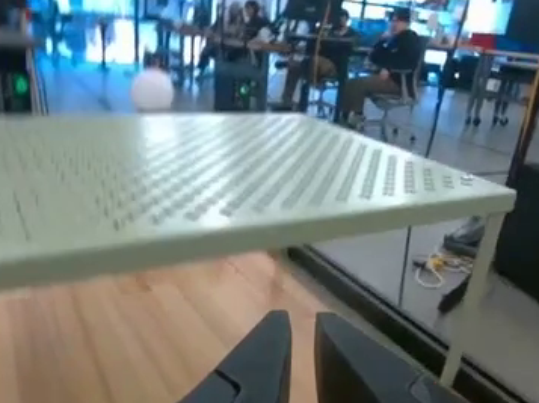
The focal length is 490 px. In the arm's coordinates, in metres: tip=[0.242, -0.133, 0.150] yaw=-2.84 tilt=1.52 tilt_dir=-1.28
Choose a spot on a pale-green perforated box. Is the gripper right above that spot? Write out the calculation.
Pale-green perforated box: pixel (147, 190)
Spot straight below the gripper: (299, 398)
Gap right in the picture ≈ -0.064 m
Gap up in the picture ≈ 0.129 m
Picture right, in the arm's axes = (cos(yaw), sin(yaw)) = (cos(-2.84), sin(-2.84)) = (-0.955, -0.297)
Picture up, in the arm's axes = (-sin(yaw), cos(yaw)) = (0.297, -0.955)
Move = gap right × picture right + gap up × picture up = -0.064 × (-0.955, -0.297) + 0.129 × (0.297, -0.955) = (0.099, -0.104) m
Goal = tip + move = (0.242, -0.133) + (0.099, -0.104) = (0.341, -0.237) m
Distance to move = √(0.099² + (-0.104)²) = 0.144 m
Lined up (within 0.02 m)? 0.144 ≥ 0.02, so no
